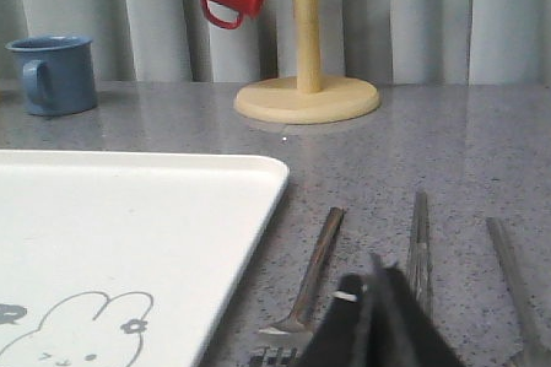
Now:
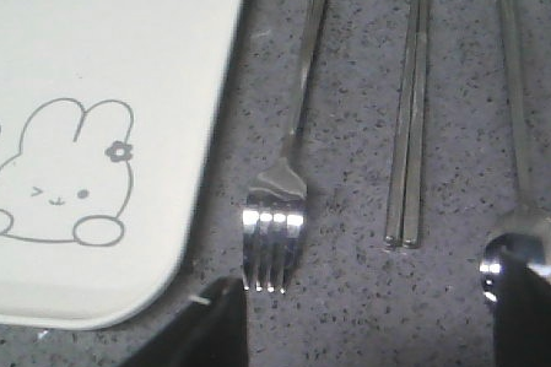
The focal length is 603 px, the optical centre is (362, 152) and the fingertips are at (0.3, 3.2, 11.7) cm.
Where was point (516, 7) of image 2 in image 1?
[504, 230]
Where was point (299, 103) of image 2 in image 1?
[310, 290]
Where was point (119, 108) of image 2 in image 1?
[141, 297]
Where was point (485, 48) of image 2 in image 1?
[481, 256]
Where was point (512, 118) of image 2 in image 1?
[514, 299]
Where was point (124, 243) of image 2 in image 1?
out of view
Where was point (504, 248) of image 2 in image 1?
out of view
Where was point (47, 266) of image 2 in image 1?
out of view
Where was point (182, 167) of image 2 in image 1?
[192, 336]
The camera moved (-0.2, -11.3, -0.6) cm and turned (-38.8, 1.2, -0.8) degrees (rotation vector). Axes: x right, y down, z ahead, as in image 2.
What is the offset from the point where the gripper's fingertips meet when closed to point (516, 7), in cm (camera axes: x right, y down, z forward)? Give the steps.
In image 1: (504, 230)
Lens distortion: small
Corrected for the turn = (504, 230) rotated by (38.8, -1.2, 0.8) degrees = (514, -213)
Disparity in y = -213 - 7 = -220 px
Pixels from centre = -213 - 152 = -365 px
Depth = (focal length × move down - pixels from centre × move ahead) / disparity = (603 × (-11.3) - (-365) × (-0.6)) / (-220) = (-6813.9 - 219) / (-220) = -7032.9 / (-220) = 32.0 cm
Right of the camera = (x - centre x) × depth / focal length = (516 - 362) × 32.0 / 603 = 8.2 cm
Down from the camera = (y - centre y) × depth / focal length = (7 - 152) × 32.0 / 603 = -7.7 cm
From the fingertips = (right, down, depth) - fingertips = (8.2, -7.7, 32.0) - (0.3, 3.2, 11.7) = (7.9, -10.9, 20.3) cm
Between the fingers? no
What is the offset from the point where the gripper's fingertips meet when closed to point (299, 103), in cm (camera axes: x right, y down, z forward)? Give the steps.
In image 1: (310, 290)
Lens distortion: small
Corrected for the turn = (310, 290) rotated by (38.8, -1.2, 0.8) degrees = (293, -142)
Disparity in y = -142 - 103 = -245 px
Pixels from centre = -142 - 152 = -294 px
Depth = (focal length × move down - pixels from centre × move ahead) / disparity = (603 × (-11.3) - (-294) × (-0.6)) / (-245) = (-6813.9 - 176.4) / (-245) = -6990.3 / (-245) = 28.5 cm
Right of the camera = (x - centre x) × depth / focal length = (299 - 362) × 28.5 / 603 = -3.0 cm
Down from the camera = (y - centre y) × depth / focal length = (103 - 152) × 28.5 / 603 = -2.3 cm
From the fingertips = (right, down, depth) - fingertips = (-3.0, -2.3, 28.5) - (0.3, 3.2, 11.7) = (-3.3, -5.5, 16.8) cm
Between the fingers? no
